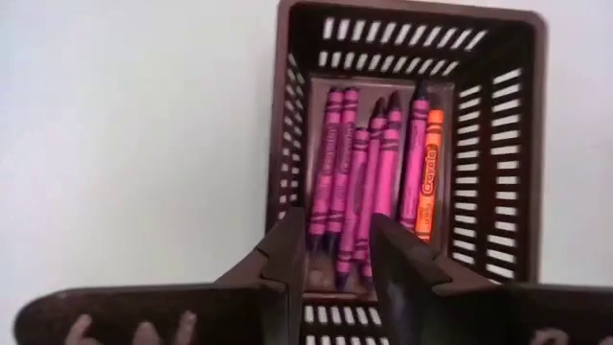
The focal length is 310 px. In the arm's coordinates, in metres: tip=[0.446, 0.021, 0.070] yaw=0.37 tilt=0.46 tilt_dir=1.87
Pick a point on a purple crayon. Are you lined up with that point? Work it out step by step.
Purple crayon: pixel (318, 220)
Where the gripper would land: (327, 219)
Gap right in the picture ≈ -0.004 m
Gap up in the picture ≈ 0.000 m
Picture right, in the arm's axes = (cos(yaw), sin(yaw)) = (cos(0.37), sin(0.37)) = (0.932, 0.362)
Picture up, in the arm's axes = (-sin(yaw), cos(yaw)) = (-0.362, 0.932)
Move = gap right * picture right + gap up * picture up = -0.004 * (0.932, 0.362) + 0.000 * (-0.362, 0.932) = (-0.004, -0.001) m
Target = tip + move = (0.446, 0.021) + (-0.004, -0.001) = (0.442, 0.020) m
Length of the move = sqrt((-0.004)^2 + (-0.001)^2) = 0.004 m
Lined up (within 0.02 m)? 0.004 < 0.02, so yes
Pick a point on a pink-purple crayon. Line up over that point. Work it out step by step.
Pink-purple crayon: pixel (350, 97)
Where the gripper would land: (327, 219)
Gap right in the picture ≈ 0.012 m
Gap up in the picture ≈ 0.066 m
Picture right, in the arm's axes = (cos(yaw), sin(yaw)) = (cos(0.37), sin(0.37)) = (0.932, 0.362)
Picture up, in the arm's axes = (-sin(yaw), cos(yaw)) = (-0.362, 0.932)
Move = gap right * picture right + gap up * picture up = 0.012 * (0.932, 0.362) + 0.066 * (-0.362, 0.932) = (-0.013, 0.066) m
Target = tip + move = (0.446, 0.021) + (-0.013, 0.066) = (0.433, 0.087) m
Length of the move = sqrt((-0.013)^2 + 0.066^2) = 0.067 m
Lined up before the move (within 0.02 m)? 0.067 >= 0.02, so no
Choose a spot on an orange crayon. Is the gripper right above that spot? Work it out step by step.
Orange crayon: pixel (424, 220)
Where the gripper would land: (327, 219)
Gap right in the picture ≈ 0.053 m
Gap up in the picture ≈ 0.000 m
Picture right, in the arm's axes = (cos(yaw), sin(yaw)) = (cos(0.37), sin(0.37)) = (0.932, 0.362)
Picture up, in the arm's axes = (-sin(yaw), cos(yaw)) = (-0.362, 0.932)
Move = gap right * picture right + gap up * picture up = 0.053 * (0.932, 0.362) + 0.000 * (-0.362, 0.932) = (0.049, 0.019) m
Target = tip + move = (0.446, 0.021) + (0.049, 0.019) = (0.495, 0.040) m
Length of the move = sqrt(0.049^2 + 0.019^2) = 0.053 m
Lined up (within 0.02 m)? 0.053 >= 0.02, so no
